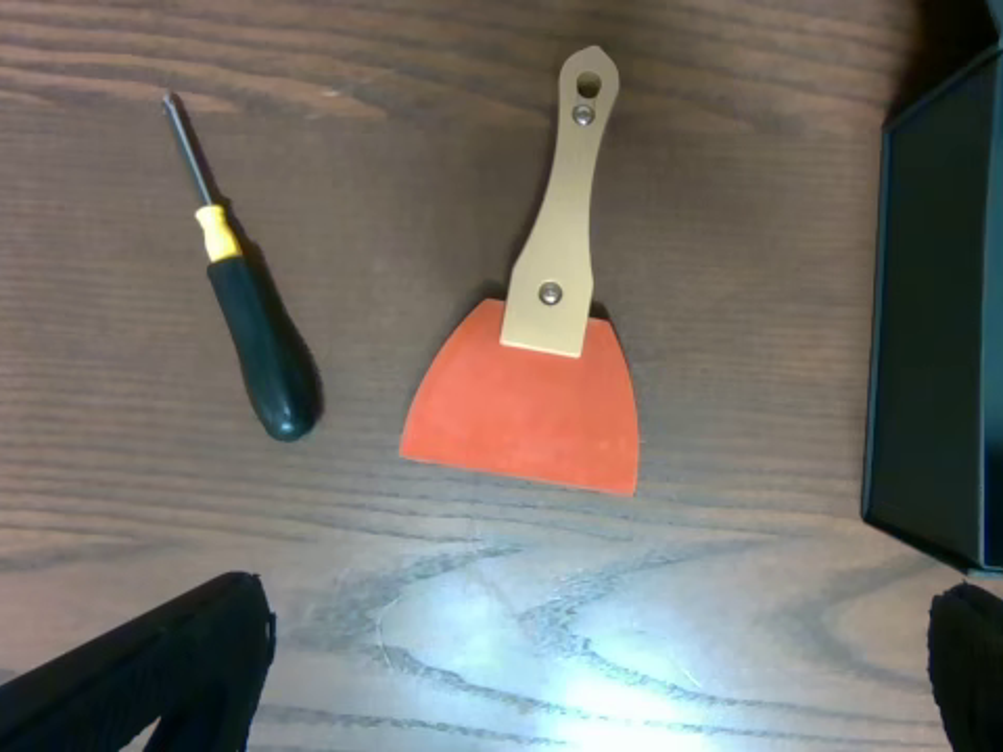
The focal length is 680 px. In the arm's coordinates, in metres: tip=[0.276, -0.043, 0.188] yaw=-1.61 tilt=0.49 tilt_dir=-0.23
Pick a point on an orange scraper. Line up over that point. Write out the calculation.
Orange scraper: at (523, 410)
Going straight down, the gripper lands at: (555, 470)
Offset right in the image ≈ -0.014 m
Offset up in the image ≈ 0.024 m
Image right, in the arm's axes = (cos(yaw), sin(yaw)) = (cos(-1.61), sin(-1.61)) = (-0.039, -0.999)
Image up, in the arm's axes = (-sin(yaw), cos(yaw)) = (0.999, -0.039)
Move = offset right × image right + offset up × image up = -0.014 × (-0.039, -0.999) + 0.024 × (0.999, -0.039) = (0.025, 0.013) m
Goal = tip + move = (0.276, -0.043) + (0.025, 0.013) = (0.301, -0.030) m
Length of the move = √(0.025² + 0.013²) = 0.028 m
Already lined up (within 0.02 m)? 0.028 ≥ 0.02, so no
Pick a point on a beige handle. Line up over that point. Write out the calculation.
Beige handle: at (550, 289)
Going straight down, the gripper lands at: (555, 470)
Offset right in the image ≈ -0.004 m
Offset up in the image ≈ 0.074 m
Image right, in the arm's axes = (cos(yaw), sin(yaw)) = (cos(-1.61), sin(-1.61)) = (-0.039, -0.999)
Image up, in the arm's axes = (-sin(yaw), cos(yaw)) = (0.999, -0.039)
Move = offset right × image right + offset up × image up = -0.004 × (-0.039, -0.999) + 0.074 × (0.999, -0.039) = (0.074, 0.001) m
Goal = tip + move = (0.276, -0.043) + (0.074, 0.001) = (0.350, -0.042) m
Length of the move = √(0.074² + 0.001²) = 0.074 m
Already lined up (within 0.02 m)? 0.074 ≥ 0.02, so no
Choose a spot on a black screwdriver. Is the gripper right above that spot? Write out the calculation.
Black screwdriver: at (272, 356)
Going straight down, the gripper lands at: (555, 470)
Offset right in the image ≈ -0.112 m
Offset up in the image ≈ 0.045 m
Image right, in the arm's axes = (cos(yaw), sin(yaw)) = (cos(-1.61), sin(-1.61)) = (-0.039, -0.999)
Image up, in the arm's axes = (-sin(yaw), cos(yaw)) = (0.999, -0.039)
Move = offset right × image right + offset up × image up = -0.112 × (-0.039, -0.999) + 0.045 × (0.999, -0.039) = (0.049, 0.110) m
Goal = tip + move = (0.276, -0.043) + (0.049, 0.110) = (0.325, 0.067) m
Length of the move = √(0.049² + 0.110²) = 0.120 m
Lined up (within 0.02 m)? 0.120 ≥ 0.02, so no
